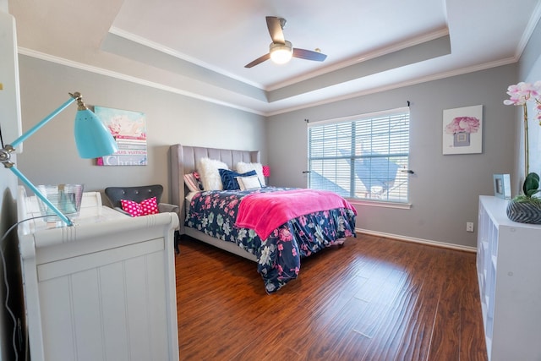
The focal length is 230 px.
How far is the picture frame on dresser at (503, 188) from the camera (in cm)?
213.5
